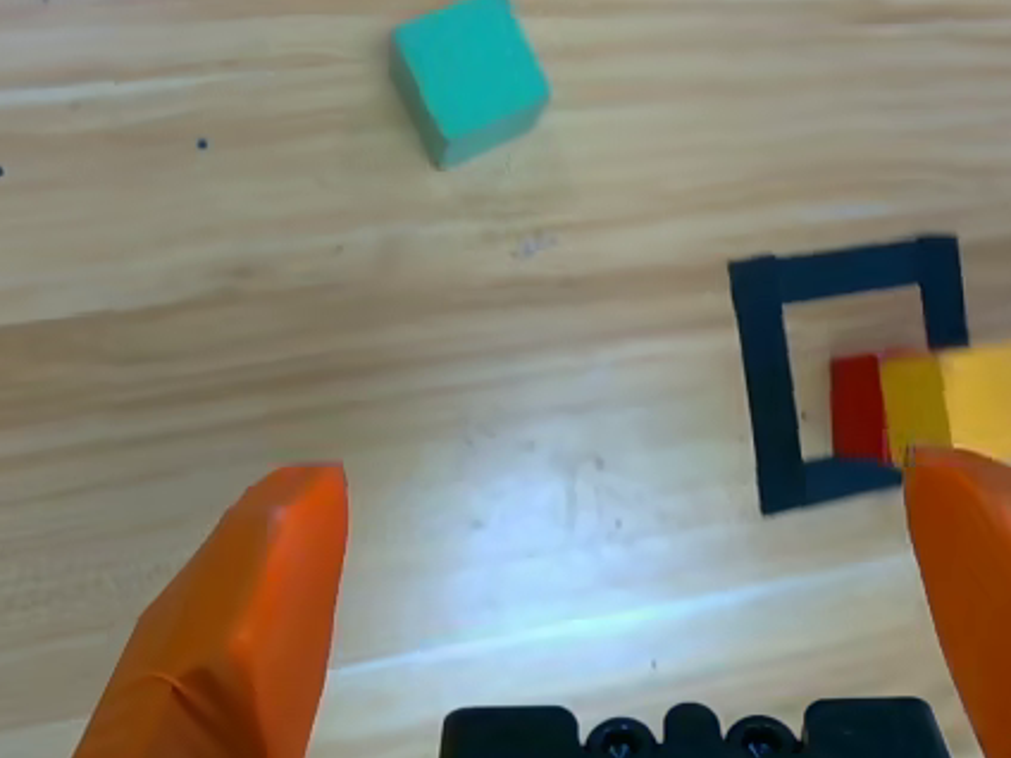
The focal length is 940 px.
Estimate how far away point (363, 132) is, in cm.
34.0
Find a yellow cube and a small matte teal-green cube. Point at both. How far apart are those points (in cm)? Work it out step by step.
Yellow cube: at (983, 399), depth: about 30.6 cm
Small matte teal-green cube: at (468, 77), depth: about 30.7 cm
Difference in the image plane: about 19.9 cm
Depth difference = 30.7 - 30.6 = 0.1 cm
Straight-line distance = sqrt(difference in the image plane^2 + depth difference^2) = sqrt(19.9^2 + 0.1^2) = 19.9 cm
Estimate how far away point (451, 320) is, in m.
0.349
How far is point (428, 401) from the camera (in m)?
0.349
